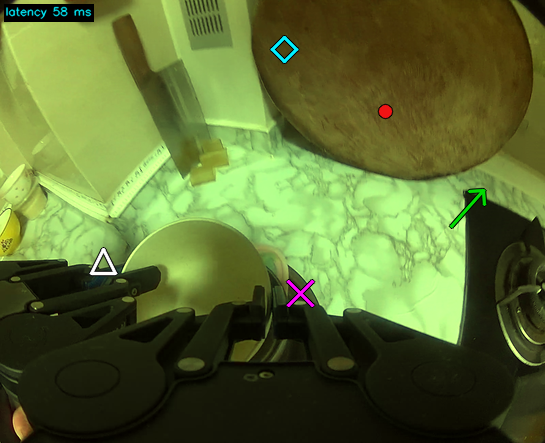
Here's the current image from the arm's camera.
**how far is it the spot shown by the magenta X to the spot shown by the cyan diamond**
About 28.7 cm.

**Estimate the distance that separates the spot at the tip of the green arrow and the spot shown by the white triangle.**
About 67.6 cm.

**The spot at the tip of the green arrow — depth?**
About 33.9 cm.

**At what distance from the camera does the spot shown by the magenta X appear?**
About 22.6 cm.

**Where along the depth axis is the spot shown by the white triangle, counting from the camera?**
About 34.5 cm.

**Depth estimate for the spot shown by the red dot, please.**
About 28.1 cm.

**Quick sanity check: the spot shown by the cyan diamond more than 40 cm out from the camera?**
No.

